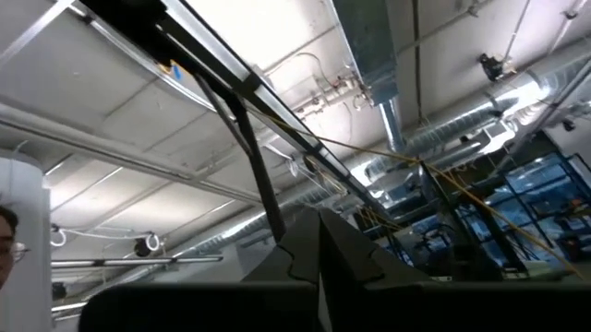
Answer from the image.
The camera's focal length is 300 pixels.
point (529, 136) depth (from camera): 5.25 metres
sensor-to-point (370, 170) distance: 5.39 metres
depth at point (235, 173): 4.20 metres
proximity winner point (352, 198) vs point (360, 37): point (360, 37)
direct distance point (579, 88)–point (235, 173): 5.15 metres
